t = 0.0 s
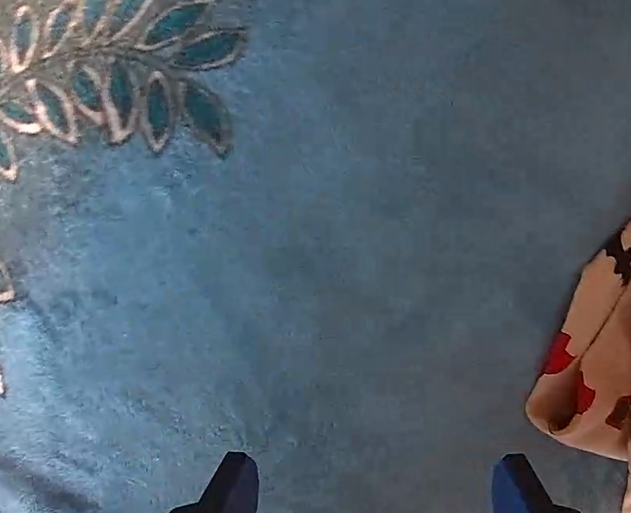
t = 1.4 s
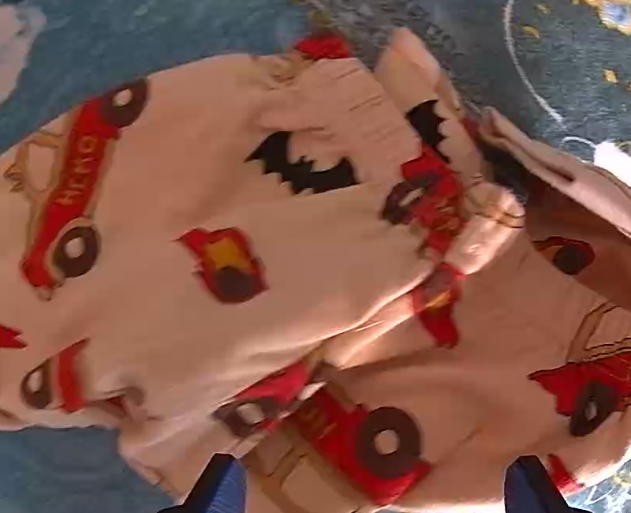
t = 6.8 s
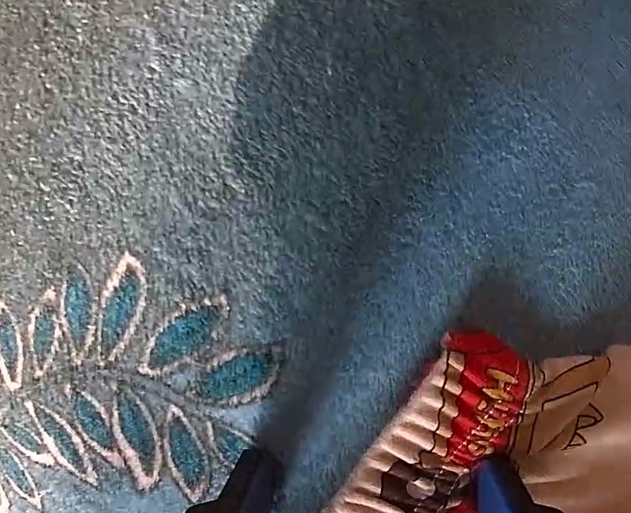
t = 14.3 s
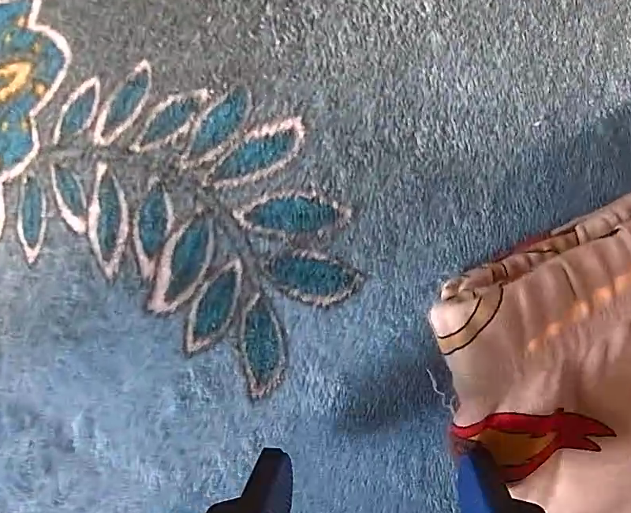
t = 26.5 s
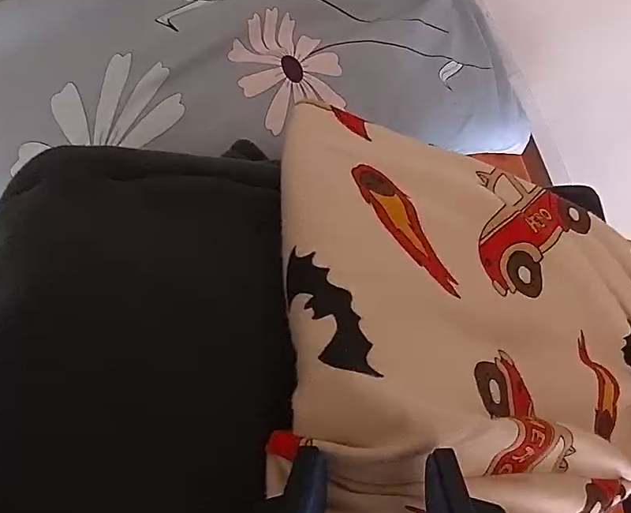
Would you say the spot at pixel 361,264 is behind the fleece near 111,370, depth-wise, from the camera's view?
Yep.
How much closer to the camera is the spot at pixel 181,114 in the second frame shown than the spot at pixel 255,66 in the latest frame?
269 mm.
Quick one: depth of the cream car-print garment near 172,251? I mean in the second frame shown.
154 mm.
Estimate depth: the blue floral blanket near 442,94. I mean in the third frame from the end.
111 mm.
